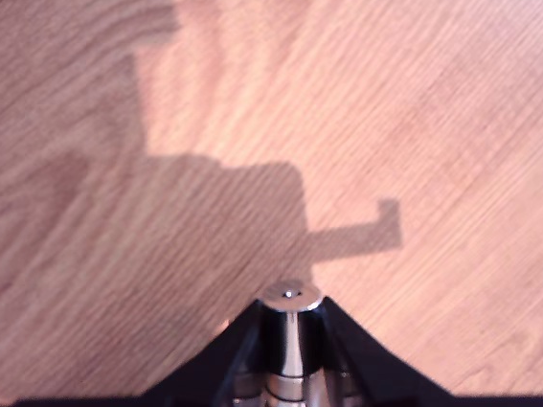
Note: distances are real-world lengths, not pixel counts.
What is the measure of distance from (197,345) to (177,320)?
12mm

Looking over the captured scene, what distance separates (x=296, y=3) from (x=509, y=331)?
157 millimetres

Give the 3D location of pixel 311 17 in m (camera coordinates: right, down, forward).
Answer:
(0.014, -0.063, 0.151)

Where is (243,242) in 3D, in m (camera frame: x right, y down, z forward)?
(-0.010, 0.014, 0.152)

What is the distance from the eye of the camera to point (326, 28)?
0.499 feet

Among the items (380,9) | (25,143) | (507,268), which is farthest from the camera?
(507,268)

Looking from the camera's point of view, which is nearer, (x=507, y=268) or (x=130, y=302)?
(x=130, y=302)

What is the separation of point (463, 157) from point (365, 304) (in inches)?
2.72

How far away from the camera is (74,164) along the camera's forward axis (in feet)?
0.451

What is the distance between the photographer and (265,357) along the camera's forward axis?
0.379 ft

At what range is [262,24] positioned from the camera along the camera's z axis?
5.79 inches

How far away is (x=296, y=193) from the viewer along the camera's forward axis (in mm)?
155

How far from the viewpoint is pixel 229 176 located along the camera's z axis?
14.9 cm

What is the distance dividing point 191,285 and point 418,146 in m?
0.098

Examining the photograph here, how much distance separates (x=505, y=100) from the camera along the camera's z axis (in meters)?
0.171

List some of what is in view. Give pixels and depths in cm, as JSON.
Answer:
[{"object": "metallic laser pointer", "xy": [290, 341], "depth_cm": 11.1}]

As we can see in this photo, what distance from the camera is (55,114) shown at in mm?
135
